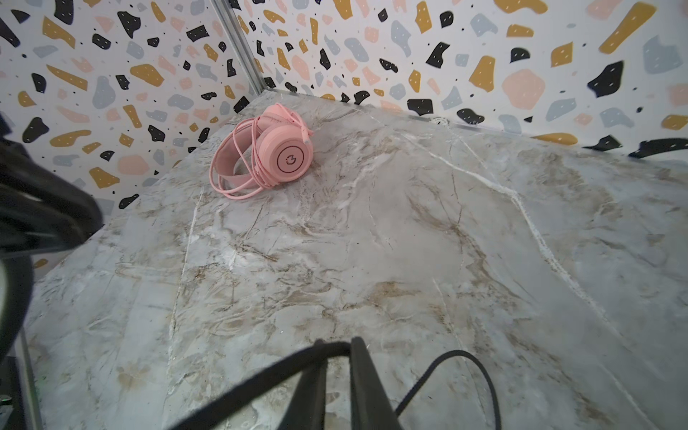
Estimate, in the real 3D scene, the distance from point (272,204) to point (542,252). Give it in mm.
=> 407
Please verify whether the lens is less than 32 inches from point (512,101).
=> yes
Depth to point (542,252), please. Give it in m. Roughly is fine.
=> 0.29
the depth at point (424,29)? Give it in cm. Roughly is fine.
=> 41
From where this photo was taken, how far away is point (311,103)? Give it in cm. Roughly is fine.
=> 63
